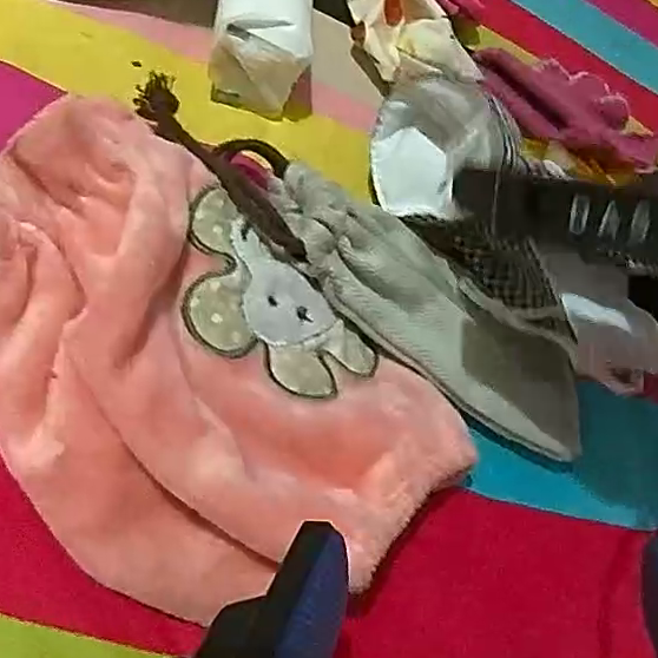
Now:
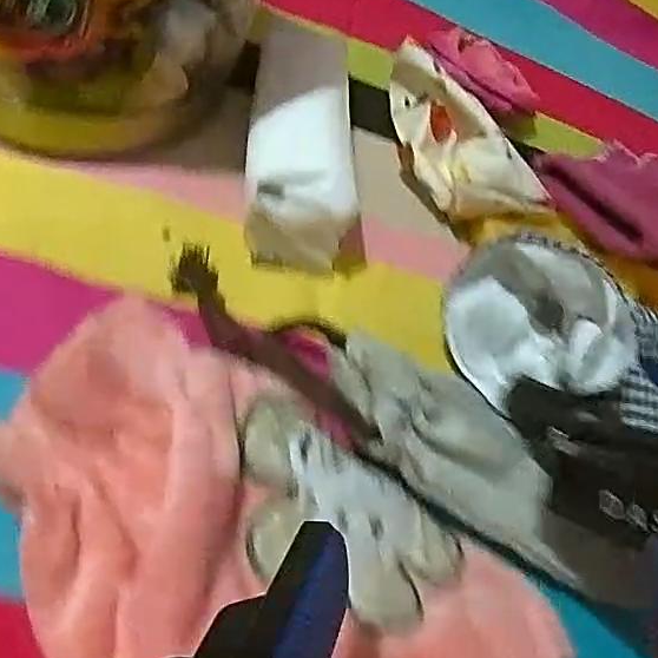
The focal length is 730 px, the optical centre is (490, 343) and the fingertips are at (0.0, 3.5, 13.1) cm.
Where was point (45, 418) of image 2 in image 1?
[17, 170]
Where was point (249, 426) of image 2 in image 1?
[199, 205]
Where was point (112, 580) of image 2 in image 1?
[59, 319]
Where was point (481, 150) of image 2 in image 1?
[428, 29]
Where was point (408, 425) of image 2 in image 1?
[333, 249]
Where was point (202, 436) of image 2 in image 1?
[159, 198]
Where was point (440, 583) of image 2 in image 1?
[355, 375]
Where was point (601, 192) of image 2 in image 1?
[534, 85]
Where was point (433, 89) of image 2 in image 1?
out of view
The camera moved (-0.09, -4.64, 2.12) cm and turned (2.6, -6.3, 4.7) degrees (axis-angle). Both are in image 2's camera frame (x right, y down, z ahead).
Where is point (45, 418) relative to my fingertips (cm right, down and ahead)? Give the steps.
In image 1: (17, 170)
Lens distortion: too large to triangulate
Estimated depth ≈ 15.1 cm
Right of the camera ≈ -10.7 cm
Down from the camera ≈ 1.8 cm
Offset = (right, down, depth) - fingertips = (-10.7, 1.8, 15.1) - (0.0, 3.5, 13.1) = (-10.7, -1.7, 2.0) cm
Is that point where the fingertips would close? no
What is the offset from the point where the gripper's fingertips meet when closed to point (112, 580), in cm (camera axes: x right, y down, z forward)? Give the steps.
In image 1: (59, 319)
Lens distortion: too large to triangulate
Estimated depth ≈ 14.9 cm
Right of the camera ≈ -8.9 cm
Down from the camera ≈ 5.6 cm
Offset = (right, down, depth) - fingertips = (-8.9, 5.6, 14.9) - (0.0, 3.5, 13.1) = (-8.9, 2.1, 1.8) cm
Is that point where the fingertips would close? no
